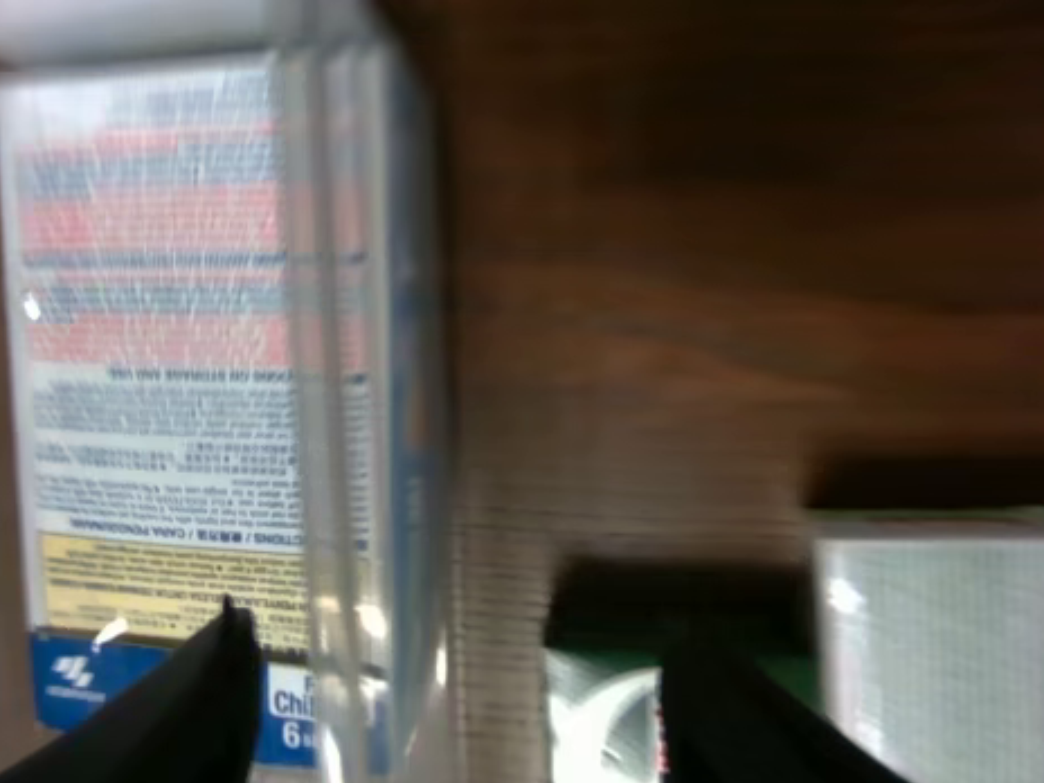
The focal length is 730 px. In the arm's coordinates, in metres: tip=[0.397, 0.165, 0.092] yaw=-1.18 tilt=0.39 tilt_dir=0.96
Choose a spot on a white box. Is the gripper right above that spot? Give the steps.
White box: at (964, 653)
Where the gripper would land: (542, 495)
Offset right in the picture ≈ 0.090 m
Offset up in the picture ≈ -0.022 m
Picture right, in the arm's axes = (cos(yaw), sin(yaw)) = (cos(-1.18), sin(-1.18)) = (0.381, -0.925)
Picture up, in the arm's axes = (-sin(yaw), cos(yaw)) = (0.925, 0.381)
Move = offset right × picture right + offset up × picture up = 0.090 × (0.381, -0.925) + (-0.022) × (0.925, 0.381) = (0.014, -0.092) m
Target = tip + move = (0.397, 0.165) + (0.014, -0.092) = (0.411, 0.073) m
Length of the move = √(0.014² + (-0.092)²) = 0.093 m
Lined up (within 0.02 m)? 0.093 ≥ 0.02, so no
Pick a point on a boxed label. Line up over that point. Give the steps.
Boxed label: at (151, 358)
Where the gripper would land: (542, 495)
Offset right in the picture ≈ -0.095 m
Offset up in the picture ≈ 0.036 m
Picture right, in the arm's axes = (cos(yaw), sin(yaw)) = (cos(-1.18), sin(-1.18)) = (0.381, -0.925)
Picture up, in the arm's axes = (-sin(yaw), cos(yaw)) = (0.925, 0.381)
Move = offset right × picture right + offset up × picture up = -0.095 × (0.381, -0.925) + 0.036 × (0.925, 0.381) = (-0.003, 0.102) m
Target = tip + move = (0.397, 0.165) + (-0.003, 0.102) = (0.394, 0.267) m
Length of the move = √((-0.003)² + 0.102²) = 0.102 m
Lined up to begin with (within 0.02 m)? 0.102 ≥ 0.02, so no
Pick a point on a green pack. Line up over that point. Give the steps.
Green pack: at (633, 673)
Where the gripper would land: (542, 495)
Offset right in the picture ≈ 0.025 m
Offset up in the picture ≈ -0.035 m
Picture right, in the arm's axes = (cos(yaw), sin(yaw)) = (cos(-1.18), sin(-1.18)) = (0.381, -0.925)
Picture up, in the arm's axes = (-sin(yaw), cos(yaw)) = (0.925, 0.381)
Move = offset right × picture right + offset up × picture up = 0.025 × (0.381, -0.925) + (-0.035) × (0.925, 0.381) = (-0.023, -0.036) m
Target = tip + move = (0.397, 0.165) + (-0.023, -0.036) = (0.374, 0.129) m
Length of the move = √((-0.023)² + (-0.036)²) = 0.043 m
Lined up to begin with (within 0.02 m)? 0.043 ≥ 0.02, so no
